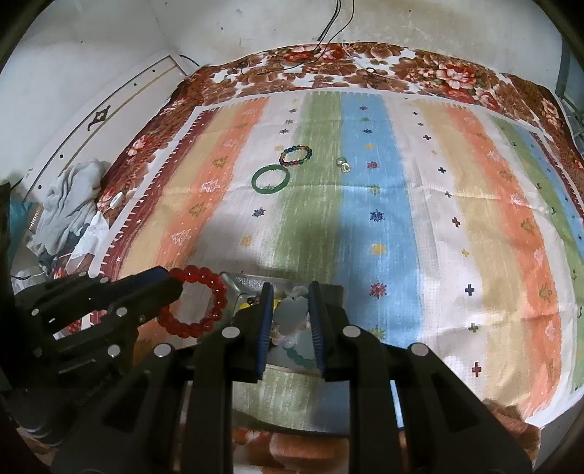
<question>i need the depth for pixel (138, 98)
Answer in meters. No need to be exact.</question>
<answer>0.72m</answer>
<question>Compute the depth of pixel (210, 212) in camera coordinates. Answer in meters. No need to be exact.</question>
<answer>0.39m</answer>
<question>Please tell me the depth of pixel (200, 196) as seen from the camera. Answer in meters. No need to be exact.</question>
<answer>0.43m</answer>
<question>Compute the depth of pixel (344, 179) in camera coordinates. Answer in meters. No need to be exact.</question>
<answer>0.38m</answer>
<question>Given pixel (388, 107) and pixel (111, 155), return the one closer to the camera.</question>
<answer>pixel (388, 107)</answer>
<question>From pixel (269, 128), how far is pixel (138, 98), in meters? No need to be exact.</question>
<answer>0.80m</answer>
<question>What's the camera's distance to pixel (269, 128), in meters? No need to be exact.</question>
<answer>0.51m</answer>
